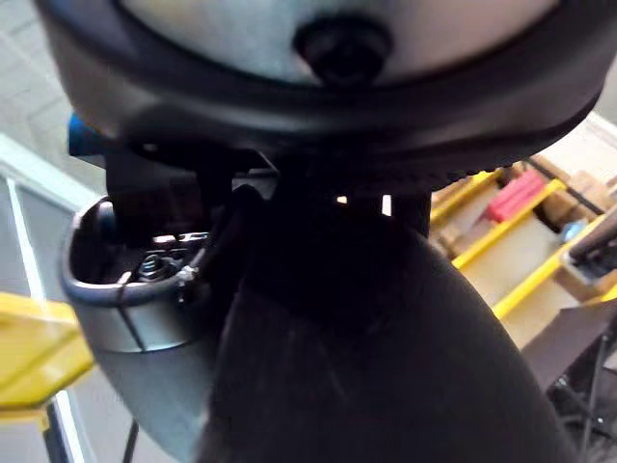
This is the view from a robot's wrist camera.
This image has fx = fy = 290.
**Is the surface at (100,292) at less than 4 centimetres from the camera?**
no

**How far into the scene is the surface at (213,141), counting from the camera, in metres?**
0.058 metres

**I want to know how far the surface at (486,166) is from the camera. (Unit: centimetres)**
6.7 centimetres

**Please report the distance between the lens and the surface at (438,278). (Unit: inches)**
2.7 inches

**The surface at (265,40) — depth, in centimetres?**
4.3 centimetres

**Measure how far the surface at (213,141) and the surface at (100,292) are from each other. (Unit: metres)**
0.040 metres

